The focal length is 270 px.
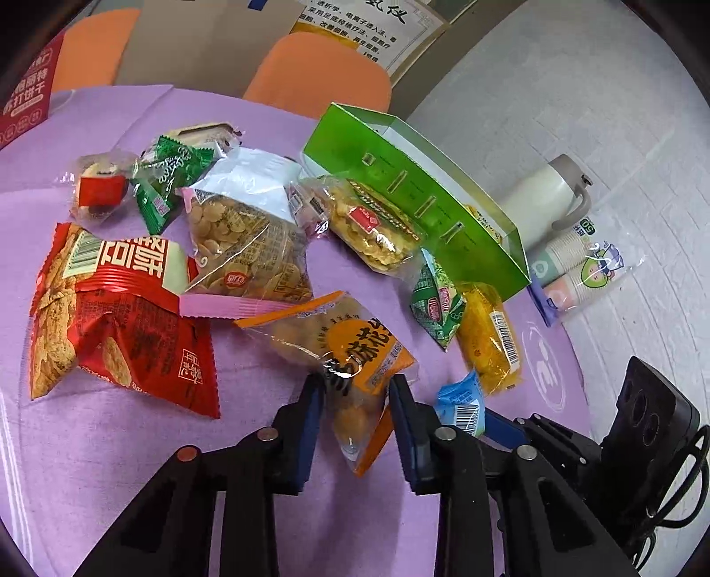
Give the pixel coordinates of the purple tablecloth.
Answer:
[133,466]

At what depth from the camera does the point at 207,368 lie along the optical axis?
0.103 m

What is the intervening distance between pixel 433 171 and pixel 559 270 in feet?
1.022

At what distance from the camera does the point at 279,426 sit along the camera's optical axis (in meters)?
0.080

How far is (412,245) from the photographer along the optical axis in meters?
0.212

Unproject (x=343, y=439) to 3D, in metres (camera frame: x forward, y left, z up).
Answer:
(0.104, 0.005, -0.052)

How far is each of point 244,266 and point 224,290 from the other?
0.013m

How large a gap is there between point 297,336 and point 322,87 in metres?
0.655

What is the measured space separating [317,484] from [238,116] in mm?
365

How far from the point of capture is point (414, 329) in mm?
204

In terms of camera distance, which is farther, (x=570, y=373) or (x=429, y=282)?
(x=570, y=373)

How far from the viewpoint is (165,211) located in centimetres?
12.1

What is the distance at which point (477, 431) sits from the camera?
14.6cm

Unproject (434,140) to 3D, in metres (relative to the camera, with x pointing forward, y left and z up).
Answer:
(0.787, -0.269, 0.594)

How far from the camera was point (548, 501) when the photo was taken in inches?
1.81

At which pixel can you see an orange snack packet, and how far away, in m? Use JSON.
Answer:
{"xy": [355, 355], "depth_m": 0.106}

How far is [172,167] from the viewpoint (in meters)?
0.114

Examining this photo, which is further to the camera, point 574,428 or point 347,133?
point 574,428

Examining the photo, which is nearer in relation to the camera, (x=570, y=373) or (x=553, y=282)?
(x=570, y=373)
